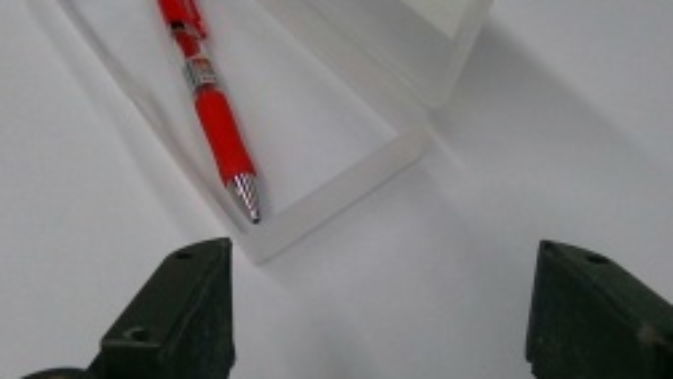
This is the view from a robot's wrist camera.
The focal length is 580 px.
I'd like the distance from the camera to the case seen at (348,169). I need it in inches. The case seen at (348,169) sits about 7.6 inches away.
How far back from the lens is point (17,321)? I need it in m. 0.176 metres from the camera.
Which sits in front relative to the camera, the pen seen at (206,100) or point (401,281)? The nearer one is point (401,281).
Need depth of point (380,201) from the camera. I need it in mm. It's about 189 millimetres away.
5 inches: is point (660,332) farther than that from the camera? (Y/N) N.
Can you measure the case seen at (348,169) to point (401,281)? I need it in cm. ~4.3 centimetres
